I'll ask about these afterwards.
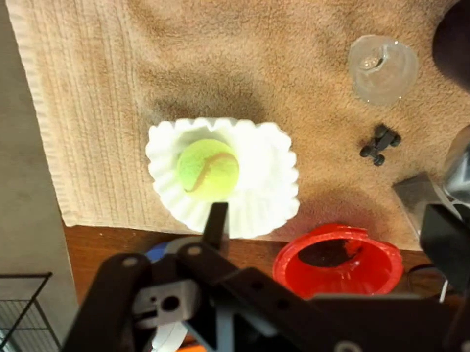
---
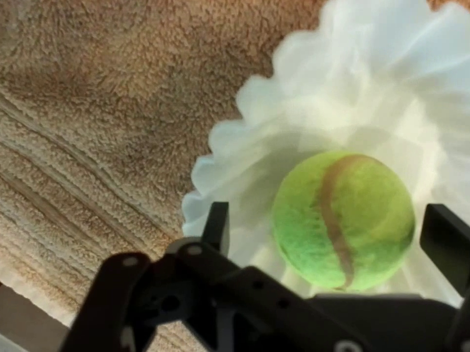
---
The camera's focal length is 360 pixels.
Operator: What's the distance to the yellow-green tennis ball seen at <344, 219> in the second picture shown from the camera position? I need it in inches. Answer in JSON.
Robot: {"value_in": 5.7}
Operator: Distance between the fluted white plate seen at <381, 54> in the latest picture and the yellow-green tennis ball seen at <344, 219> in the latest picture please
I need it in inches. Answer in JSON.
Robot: {"value_in": 2.6}
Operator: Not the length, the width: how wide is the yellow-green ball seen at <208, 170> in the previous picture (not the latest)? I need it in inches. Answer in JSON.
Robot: {"value_in": 2.5}
